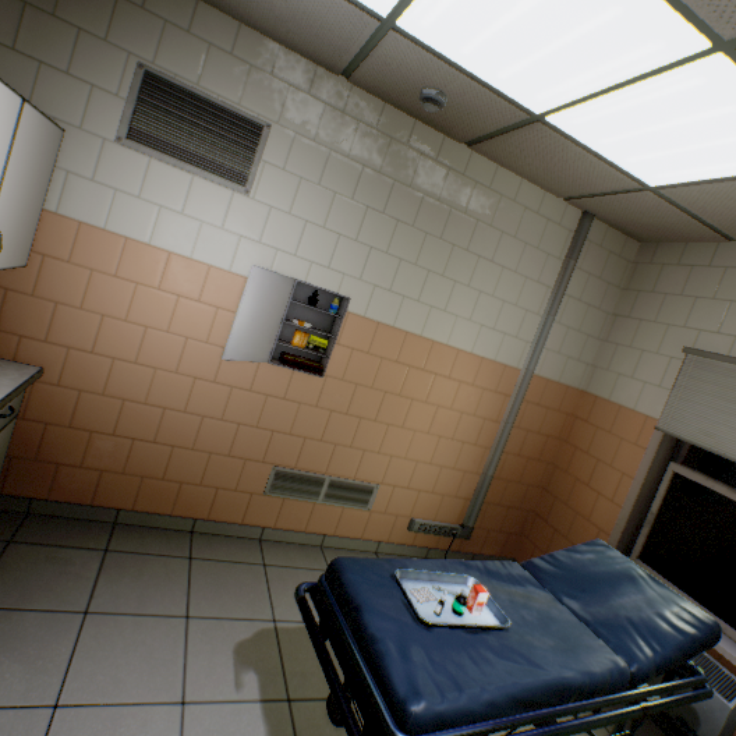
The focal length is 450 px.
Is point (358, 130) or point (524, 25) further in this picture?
point (358, 130)

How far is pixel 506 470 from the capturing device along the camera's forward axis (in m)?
4.16

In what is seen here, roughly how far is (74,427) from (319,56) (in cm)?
278

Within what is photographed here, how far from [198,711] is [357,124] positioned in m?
3.36

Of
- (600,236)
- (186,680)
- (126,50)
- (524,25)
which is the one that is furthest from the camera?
(600,236)

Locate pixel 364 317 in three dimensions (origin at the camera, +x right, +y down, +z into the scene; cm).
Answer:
(-3, -39, 330)

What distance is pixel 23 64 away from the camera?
89.6 inches

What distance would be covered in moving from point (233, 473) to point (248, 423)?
39 centimetres

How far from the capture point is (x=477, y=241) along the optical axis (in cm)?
345

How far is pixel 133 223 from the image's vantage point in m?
2.65

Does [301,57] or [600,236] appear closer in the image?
[301,57]

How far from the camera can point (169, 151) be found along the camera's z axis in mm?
2596

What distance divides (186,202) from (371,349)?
161 centimetres

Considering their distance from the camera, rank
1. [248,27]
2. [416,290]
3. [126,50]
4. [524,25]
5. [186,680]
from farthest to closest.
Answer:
[416,290], [248,27], [126,50], [186,680], [524,25]

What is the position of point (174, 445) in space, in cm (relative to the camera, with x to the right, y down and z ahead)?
(-132, 52, 309)

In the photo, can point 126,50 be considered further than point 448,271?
No

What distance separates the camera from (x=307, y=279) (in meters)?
3.09

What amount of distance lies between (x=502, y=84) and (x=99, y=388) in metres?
2.96

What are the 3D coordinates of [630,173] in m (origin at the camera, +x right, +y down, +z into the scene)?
(1.67, -1.24, 2.76)

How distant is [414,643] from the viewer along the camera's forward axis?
69.1 inches

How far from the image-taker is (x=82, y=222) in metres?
2.56

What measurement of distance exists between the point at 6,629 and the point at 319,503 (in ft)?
6.38

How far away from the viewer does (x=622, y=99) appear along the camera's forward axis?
206 cm
